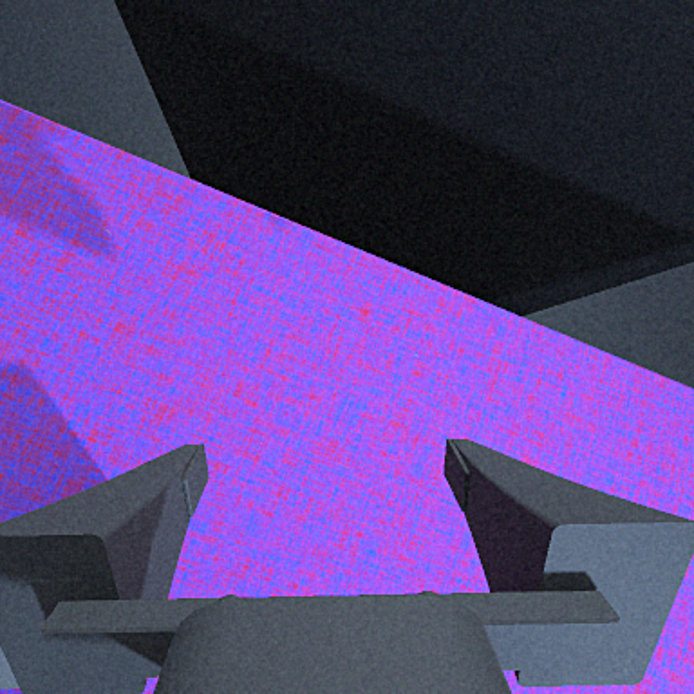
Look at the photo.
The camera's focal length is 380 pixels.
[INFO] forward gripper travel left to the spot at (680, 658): 25 mm
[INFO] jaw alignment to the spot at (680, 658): 182 mm to the right, 140 mm down
